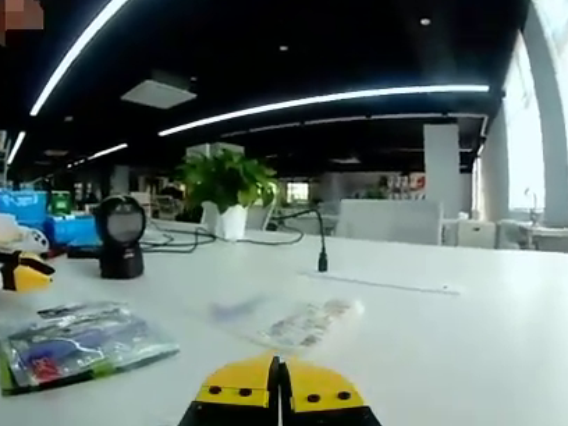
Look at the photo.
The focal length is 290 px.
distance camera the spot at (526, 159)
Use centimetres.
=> 223.0cm
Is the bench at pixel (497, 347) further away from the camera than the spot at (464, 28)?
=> nope
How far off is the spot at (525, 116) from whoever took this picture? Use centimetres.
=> 215.4cm
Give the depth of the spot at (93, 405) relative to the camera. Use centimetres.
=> 12.7cm
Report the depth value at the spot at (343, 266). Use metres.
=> 0.600m
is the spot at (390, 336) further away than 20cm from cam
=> yep
